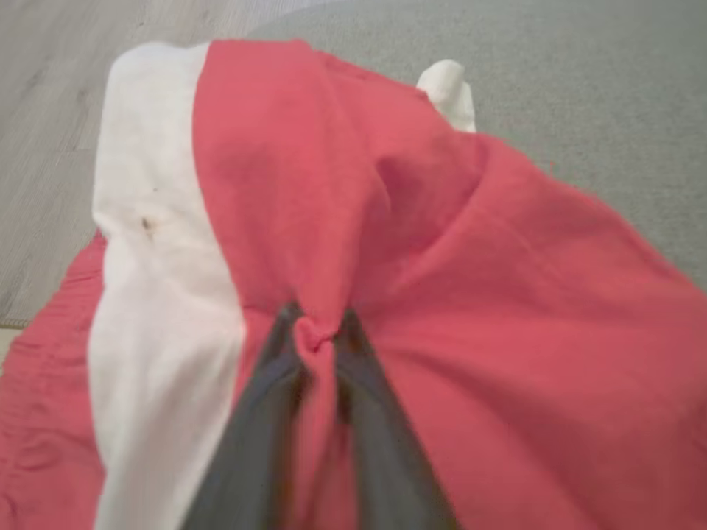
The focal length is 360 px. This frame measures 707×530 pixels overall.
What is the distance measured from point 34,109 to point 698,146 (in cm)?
105.7

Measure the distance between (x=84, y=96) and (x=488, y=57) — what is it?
88.8cm

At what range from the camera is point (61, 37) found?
815 mm

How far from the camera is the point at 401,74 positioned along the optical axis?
0.598ft

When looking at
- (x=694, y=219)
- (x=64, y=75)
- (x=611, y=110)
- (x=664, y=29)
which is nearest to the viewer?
(x=694, y=219)

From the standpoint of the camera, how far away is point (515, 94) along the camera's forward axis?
0.171 meters

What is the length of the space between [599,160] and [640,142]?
20 millimetres

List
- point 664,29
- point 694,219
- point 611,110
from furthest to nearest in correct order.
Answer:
point 664,29 → point 611,110 → point 694,219

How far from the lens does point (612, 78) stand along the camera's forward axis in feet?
0.565

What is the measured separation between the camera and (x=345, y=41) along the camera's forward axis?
0.648 ft

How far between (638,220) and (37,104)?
1054 mm

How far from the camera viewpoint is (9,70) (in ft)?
2.550

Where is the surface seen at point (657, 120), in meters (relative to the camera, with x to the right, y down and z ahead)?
(0.126, -0.060, 0.160)

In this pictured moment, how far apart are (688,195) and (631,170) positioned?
22 millimetres

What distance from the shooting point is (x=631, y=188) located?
14.7 cm

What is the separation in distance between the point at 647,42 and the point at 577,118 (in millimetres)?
65

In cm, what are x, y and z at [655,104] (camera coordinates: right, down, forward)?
(12.9, -6.8, 16.4)

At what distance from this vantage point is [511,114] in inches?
6.56

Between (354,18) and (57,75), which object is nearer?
(354,18)

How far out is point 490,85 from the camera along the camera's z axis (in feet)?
0.575

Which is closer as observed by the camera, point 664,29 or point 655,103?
point 655,103

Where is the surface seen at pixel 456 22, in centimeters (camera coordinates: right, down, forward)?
(5.3, -12.7, 19.7)

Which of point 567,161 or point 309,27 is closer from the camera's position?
point 567,161
